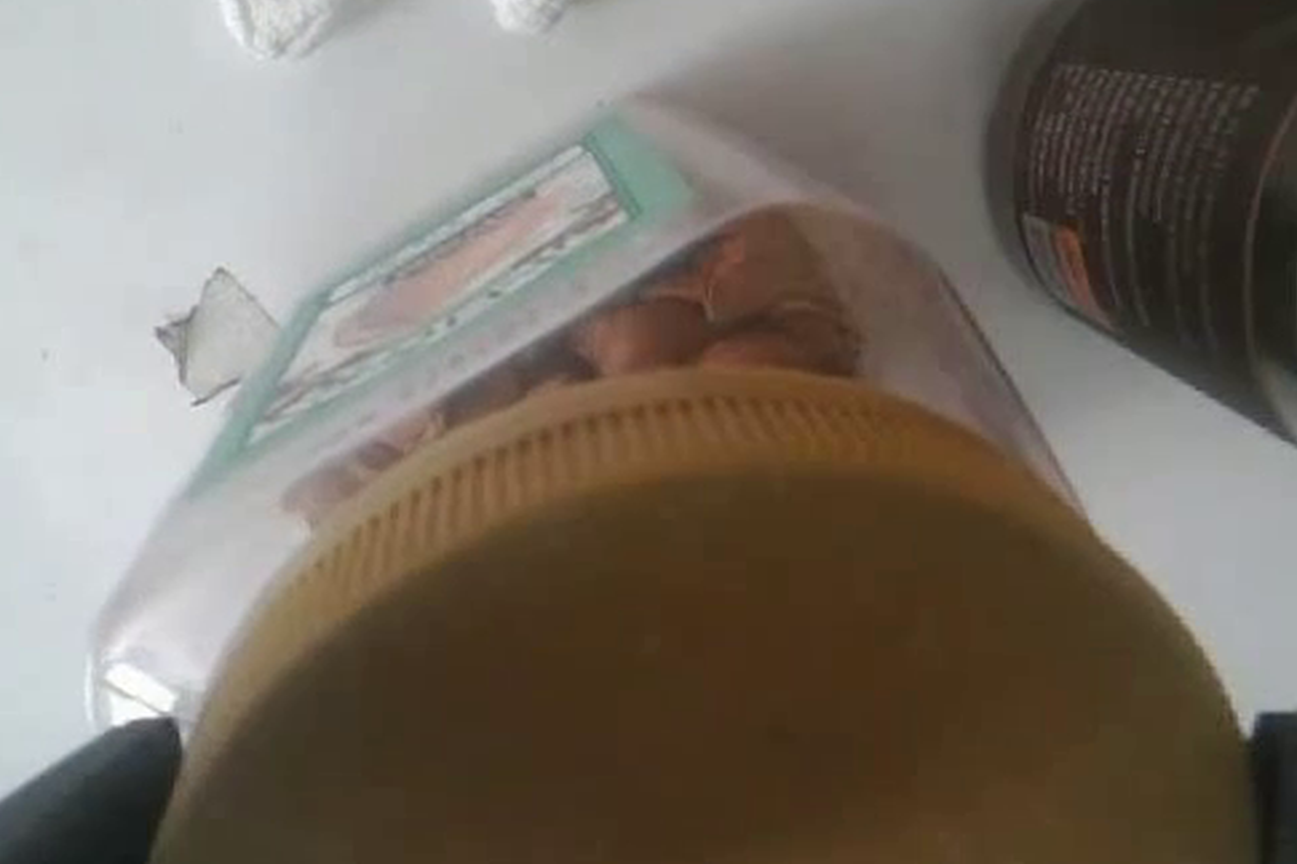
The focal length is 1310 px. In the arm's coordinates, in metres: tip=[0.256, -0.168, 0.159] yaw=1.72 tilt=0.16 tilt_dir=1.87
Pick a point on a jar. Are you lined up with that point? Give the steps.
Jar: pixel (680, 763)
Where the gripper would land: (717, 811)
Error right in the image ≈ -0.007 m
Error up in the image ≈ 0.020 m
Image right, in the arm's axes = (cos(yaw), sin(yaw)) = (cos(1.72), sin(1.72)) = (-0.149, 0.989)
Image up, in the arm's axes = (-sin(yaw), cos(yaw)) = (-0.989, -0.149)
Move = error right * image right + error up * image up = -0.007 * (-0.149, 0.989) + 0.020 * (-0.989, -0.149) = (-0.019, -0.010) m
Target = tip + move = (0.256, -0.168) + (-0.019, -0.010) = (0.237, -0.178) m
Length of the move = sqrt((-0.019)^2 + (-0.010)^2) = 0.021 m
Lined up (within 0.02 m)? 0.021 >= 0.02, so no
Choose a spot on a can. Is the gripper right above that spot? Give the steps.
Can: pixel (1292, 175)
Where the gripper would land: (717, 811)
Error right in the image ≈ 0.077 m
Error up in the image ≈ 0.049 m
Image right, in the arm's axes = (cos(yaw), sin(yaw)) = (cos(1.72), sin(1.72)) = (-0.149, 0.989)
Image up, in the arm's axes = (-sin(yaw), cos(yaw)) = (-0.989, -0.149)
Move = error right * image right + error up * image up = 0.077 * (-0.149, 0.989) + 0.049 * (-0.989, -0.149) = (-0.060, 0.069) m
Target = tip + move = (0.256, -0.168) + (-0.060, 0.069) = (0.196, -0.099) m
Length of the move = sqrt((-0.060)^2 + 0.069^2) = 0.091 m
Lined up (within 0.02 m)? 0.091 >= 0.02, so no
